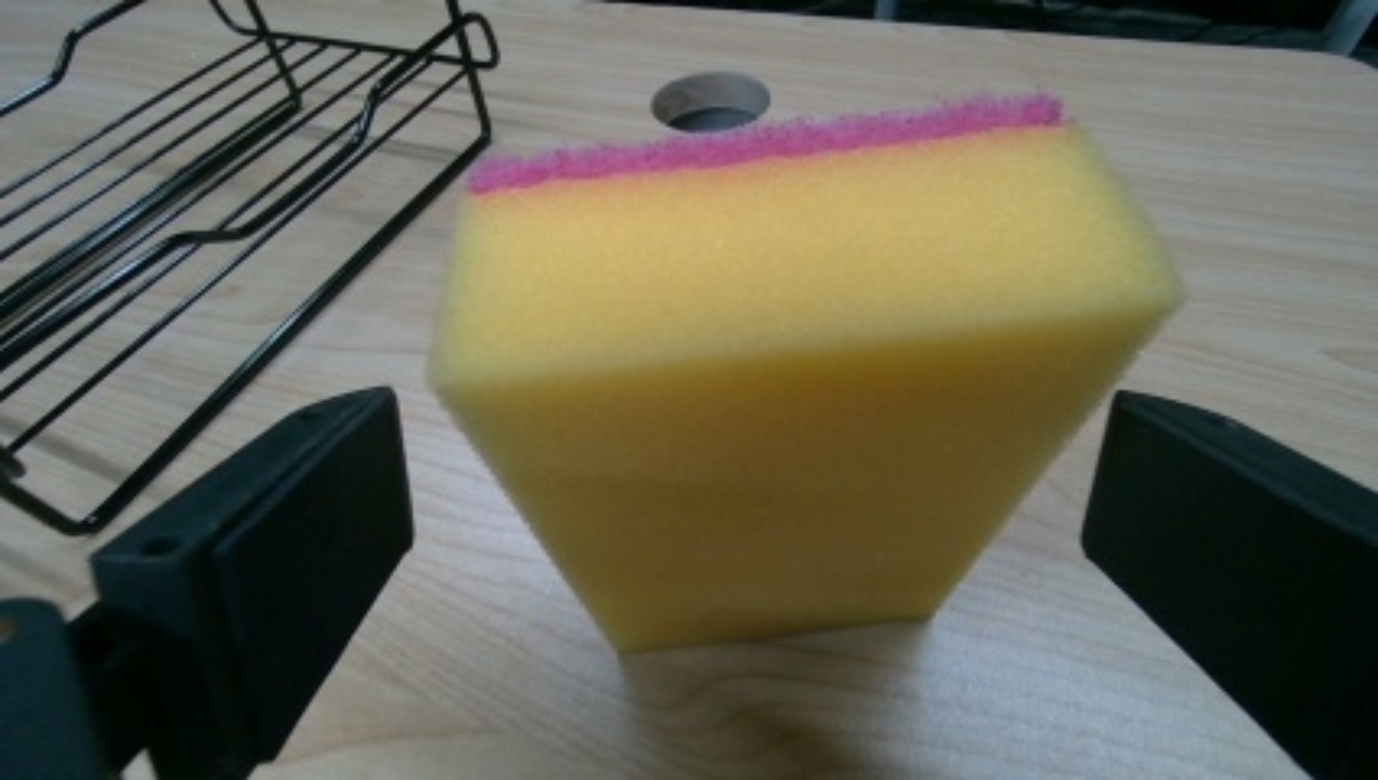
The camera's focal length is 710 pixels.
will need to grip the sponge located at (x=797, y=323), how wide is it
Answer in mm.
The sponge located at (x=797, y=323): about 67 mm.
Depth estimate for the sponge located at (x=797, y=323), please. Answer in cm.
Maybe 6.4 cm.
